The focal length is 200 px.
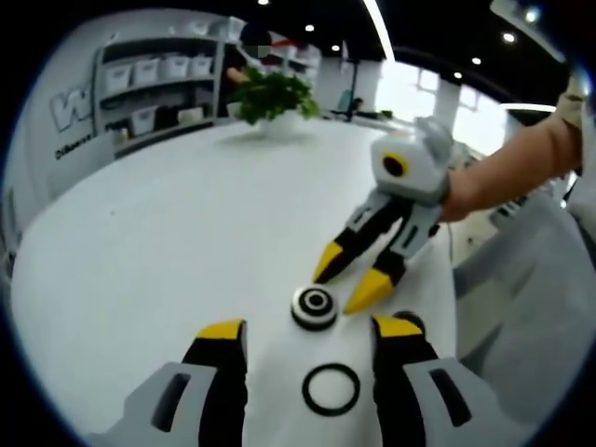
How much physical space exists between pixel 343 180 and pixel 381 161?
28.0cm

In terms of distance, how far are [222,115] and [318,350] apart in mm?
1590

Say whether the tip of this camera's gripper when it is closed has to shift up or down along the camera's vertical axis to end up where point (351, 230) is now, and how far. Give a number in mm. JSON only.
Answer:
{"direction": "up", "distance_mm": 56}

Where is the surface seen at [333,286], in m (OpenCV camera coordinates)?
(0.031, 0.062, 0.205)

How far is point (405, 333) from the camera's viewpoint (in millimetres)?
78

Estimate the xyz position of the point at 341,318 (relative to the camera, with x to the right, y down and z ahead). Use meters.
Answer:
(0.035, 0.086, 0.175)

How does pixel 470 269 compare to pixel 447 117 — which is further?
pixel 447 117

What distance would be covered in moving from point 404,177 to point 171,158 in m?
0.67

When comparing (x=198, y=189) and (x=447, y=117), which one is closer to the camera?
(x=198, y=189)

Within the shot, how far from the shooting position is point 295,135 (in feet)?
2.71

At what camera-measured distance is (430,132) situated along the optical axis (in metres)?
0.13

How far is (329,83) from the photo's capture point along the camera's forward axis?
4031 mm

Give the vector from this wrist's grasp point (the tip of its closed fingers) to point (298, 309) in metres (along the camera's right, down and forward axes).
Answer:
(-0.009, 0.011, 0.044)

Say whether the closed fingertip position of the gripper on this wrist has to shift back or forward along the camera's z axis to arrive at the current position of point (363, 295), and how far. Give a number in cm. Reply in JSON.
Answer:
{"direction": "forward", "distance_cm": 4.0}

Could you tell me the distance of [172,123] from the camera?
1.54m

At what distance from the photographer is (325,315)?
6.20 inches

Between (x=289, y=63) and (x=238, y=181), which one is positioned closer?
(x=238, y=181)

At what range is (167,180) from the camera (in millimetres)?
385

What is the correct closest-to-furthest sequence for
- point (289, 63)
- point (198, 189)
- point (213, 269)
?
point (213, 269)
point (198, 189)
point (289, 63)

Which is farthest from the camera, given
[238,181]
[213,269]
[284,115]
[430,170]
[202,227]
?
[284,115]

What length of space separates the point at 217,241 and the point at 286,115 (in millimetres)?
613

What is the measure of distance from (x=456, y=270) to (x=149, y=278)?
41.9 cm

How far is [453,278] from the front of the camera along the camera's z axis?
233 millimetres

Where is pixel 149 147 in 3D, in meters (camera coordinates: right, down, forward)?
(-0.754, -0.393, 0.685)

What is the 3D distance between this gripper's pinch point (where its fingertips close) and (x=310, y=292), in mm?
57

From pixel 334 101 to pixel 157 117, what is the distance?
4206 mm

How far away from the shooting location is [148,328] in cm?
13.1
